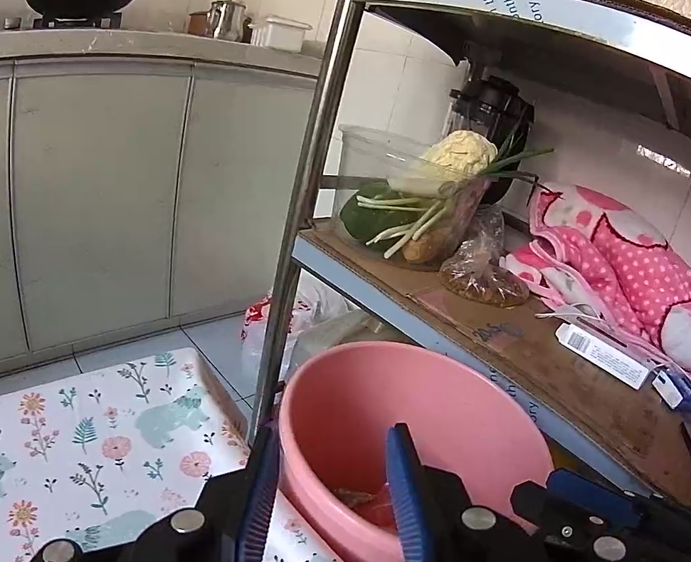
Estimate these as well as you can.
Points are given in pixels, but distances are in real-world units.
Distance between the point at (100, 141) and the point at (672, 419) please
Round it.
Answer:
I'd say 1.07 meters.
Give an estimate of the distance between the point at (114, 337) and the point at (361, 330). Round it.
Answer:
Approximately 0.70 meters.
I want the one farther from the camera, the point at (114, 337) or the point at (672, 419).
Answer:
That's the point at (114, 337).
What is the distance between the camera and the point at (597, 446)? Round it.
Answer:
I'd say 0.36 meters.
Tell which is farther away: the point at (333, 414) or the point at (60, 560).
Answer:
Farther: the point at (333, 414)
